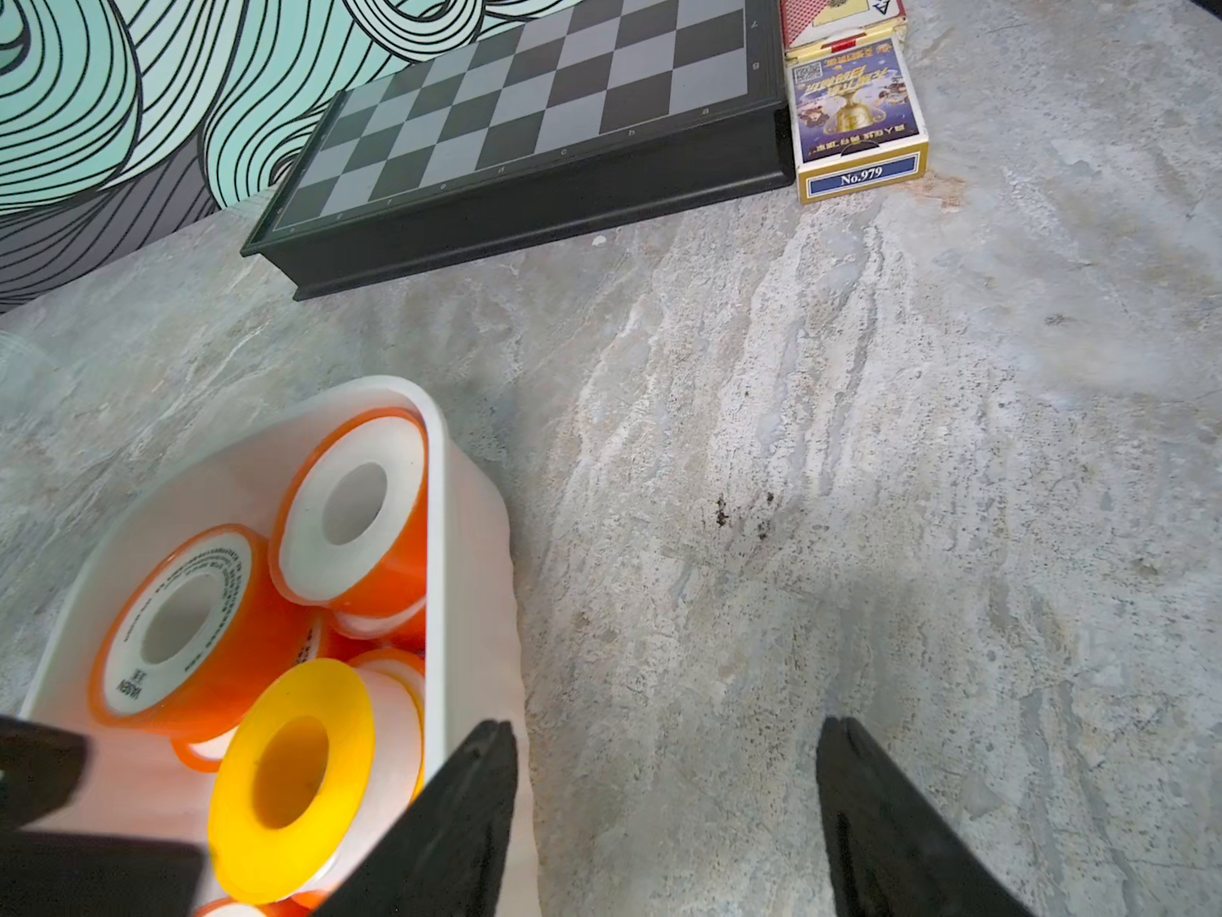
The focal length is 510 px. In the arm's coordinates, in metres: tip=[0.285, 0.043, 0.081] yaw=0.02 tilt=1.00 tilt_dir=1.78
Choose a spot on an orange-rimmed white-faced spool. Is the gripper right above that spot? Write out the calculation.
Orange-rimmed white-faced spool: at (347, 562)
Where the gripper would land: (732, 755)
Error right in the image: about -0.120 m
Error up in the image: about 0.052 m
Image right, in the arm's axes = (cos(yaw), sin(yaw)) = (cos(0.02), sin(0.02)) = (1.000, 0.020)
Image up, in the arm's axes = (-sin(yaw), cos(yaw)) = (-0.020, 1.000)
Move = error right * image right + error up * image up = -0.120 * (1.000, 0.020) + 0.052 * (-0.020, 1.000) = (-0.121, 0.050) m
Goal = tip + move = (0.285, 0.043) + (-0.121, 0.050) = (0.164, 0.093) m
Distance to move = sqrt((-0.121)^2 + 0.050^2) = 0.131 m
Lined up (within 0.02 m)? 0.131 >= 0.02, so no
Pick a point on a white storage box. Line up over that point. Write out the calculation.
White storage box: at (143, 797)
Where the gripper would land: (732, 755)
Error right in the image: about -0.213 m
Error up in the image: about -0.014 m
Image right, in the arm's axes = (cos(yaw), sin(yaw)) = (cos(0.02), sin(0.02)) = (1.000, 0.020)
Image up, in the arm's axes = (-sin(yaw), cos(yaw)) = (-0.020, 1.000)
Move = error right * image right + error up * image up = -0.213 * (1.000, 0.020) + (-0.014) * (-0.020, 1.000) = (-0.213, -0.018) m
Goal = tip + move = (0.285, 0.043) + (-0.213, -0.018) = (0.072, 0.025) m
Distance to move = sqrt((-0.213)^2 + (-0.018)^2) = 0.214 m
Lined up already (within 0.02 m)? 0.214 >= 0.02, so no
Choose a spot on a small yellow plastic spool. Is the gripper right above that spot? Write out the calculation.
Small yellow plastic spool: at (336, 704)
Where the gripper would land: (732, 755)
Error right in the image: about -0.111 m
Error up in the image: about 0.011 m
Image right, in the arm's axes = (cos(yaw), sin(yaw)) = (cos(0.02), sin(0.02)) = (1.000, 0.020)
Image up, in the arm's axes = (-sin(yaw), cos(yaw)) = (-0.020, 1.000)
Move = error right * image right + error up * image up = -0.111 * (1.000, 0.020) + 0.011 * (-0.020, 1.000) = (-0.111, 0.009) m
Goal = tip + move = (0.285, 0.043) + (-0.111, 0.009) = (0.174, 0.052) m
Distance to move = sqrt((-0.111)^2 + 0.009^2) = 0.111 m
Lined up (within 0.02 m)? 0.111 >= 0.02, so no
